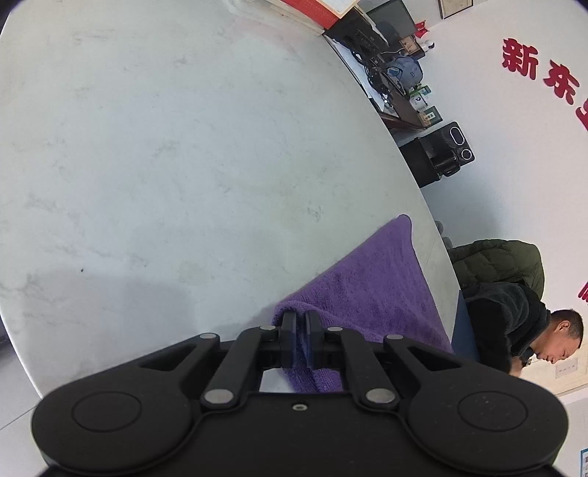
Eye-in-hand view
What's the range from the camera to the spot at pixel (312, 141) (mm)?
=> 298 millimeters.
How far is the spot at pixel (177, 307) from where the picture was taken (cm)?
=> 13.5 centimeters.
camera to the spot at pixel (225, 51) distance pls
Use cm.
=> 24.2 centimeters.
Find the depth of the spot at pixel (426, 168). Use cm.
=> 172.4 centimeters.
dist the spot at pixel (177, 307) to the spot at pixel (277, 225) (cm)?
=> 10.5 centimeters.
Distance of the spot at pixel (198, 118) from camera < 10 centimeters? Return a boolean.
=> False
